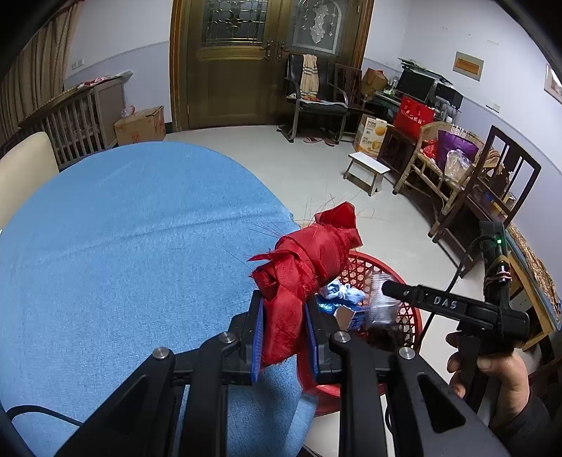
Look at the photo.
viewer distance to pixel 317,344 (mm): 76
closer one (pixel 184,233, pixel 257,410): pixel 257,410
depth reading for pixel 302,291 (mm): 113
